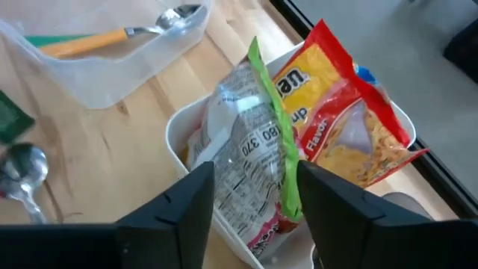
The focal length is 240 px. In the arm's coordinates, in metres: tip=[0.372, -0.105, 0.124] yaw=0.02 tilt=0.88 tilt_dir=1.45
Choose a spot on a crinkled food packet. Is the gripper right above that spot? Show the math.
Crinkled food packet: at (243, 137)
Going straight down, the gripper lands at: (240, 201)
Gap right in the image ≈ -0.003 m
Gap up in the image ≈ 0.030 m
Image right, in the arm's axes = (cos(yaw), sin(yaw)) = (cos(0.02), sin(0.02)) = (1.000, 0.020)
Image up, in the arm's axes = (-sin(yaw), cos(yaw)) = (-0.020, 1.000)
Move = gap right * image right + gap up * image up = -0.003 * (1.000, 0.020) + 0.030 * (-0.020, 1.000) = (-0.004, 0.030) m
Goal = tip + move = (0.372, -0.105) + (-0.004, 0.030) = (0.368, -0.075) m
Distance to move = sqrt((-0.004)^2 + 0.030^2) = 0.030 m
Lined up (within 0.02 m)? 0.030 >= 0.02, so no
